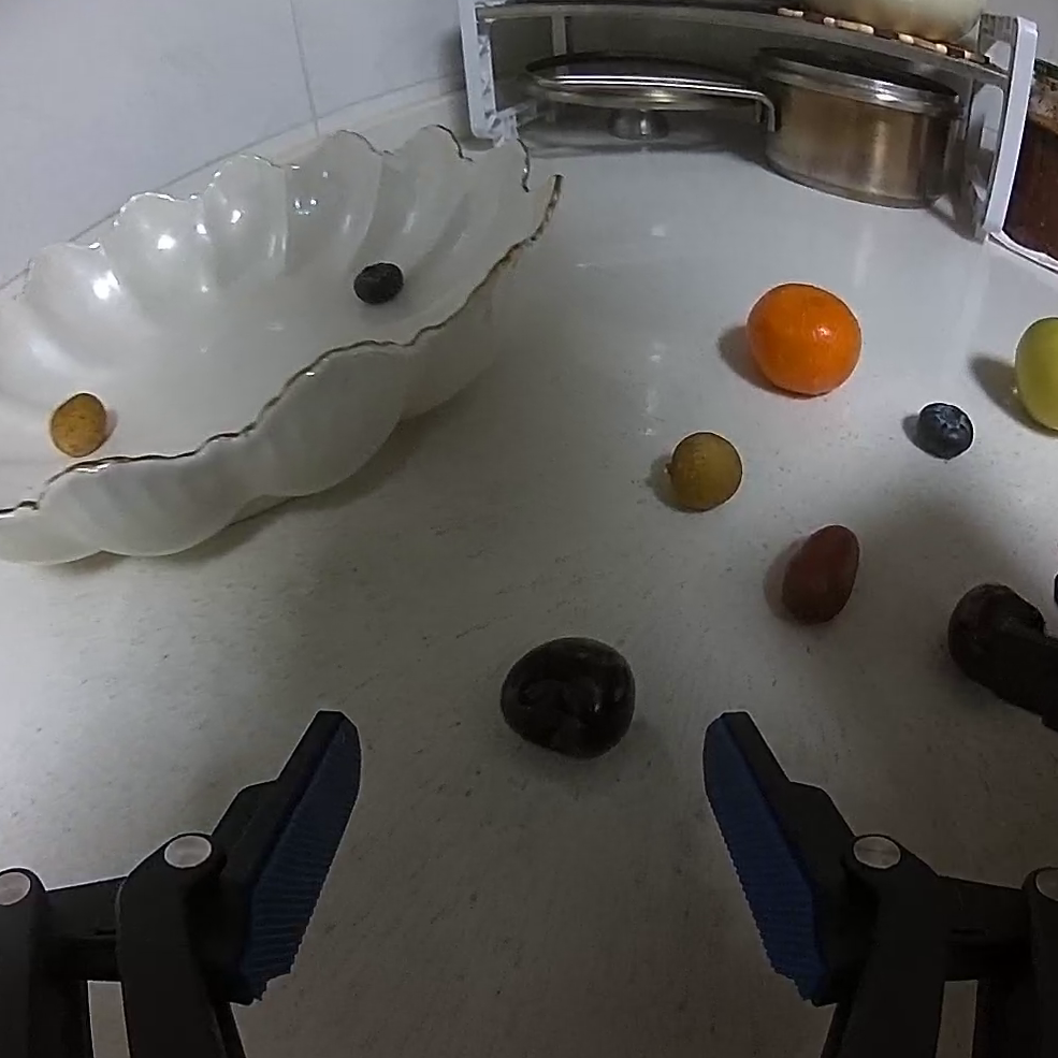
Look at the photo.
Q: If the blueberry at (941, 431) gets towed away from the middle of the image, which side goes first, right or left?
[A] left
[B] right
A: [B]
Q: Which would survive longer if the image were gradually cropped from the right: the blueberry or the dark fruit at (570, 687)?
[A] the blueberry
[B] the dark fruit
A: [B]
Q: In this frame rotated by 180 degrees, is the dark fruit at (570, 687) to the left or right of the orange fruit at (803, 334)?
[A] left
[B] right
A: [B]
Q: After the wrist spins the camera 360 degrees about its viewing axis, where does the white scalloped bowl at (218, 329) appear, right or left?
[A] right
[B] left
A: [B]
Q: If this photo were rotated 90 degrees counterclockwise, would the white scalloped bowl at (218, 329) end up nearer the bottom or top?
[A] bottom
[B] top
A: [A]
